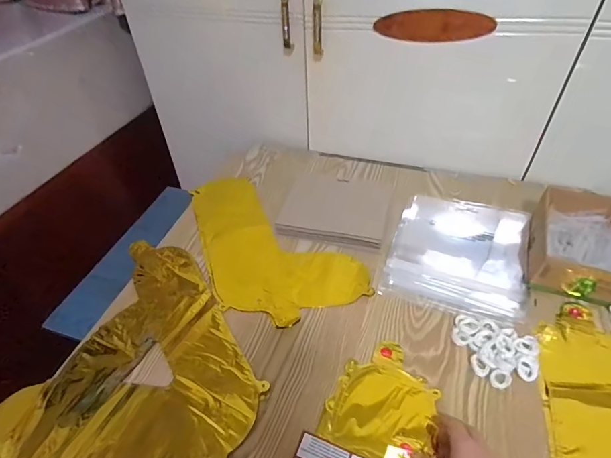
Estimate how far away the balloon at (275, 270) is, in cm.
69.0
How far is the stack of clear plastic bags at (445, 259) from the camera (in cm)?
65.6
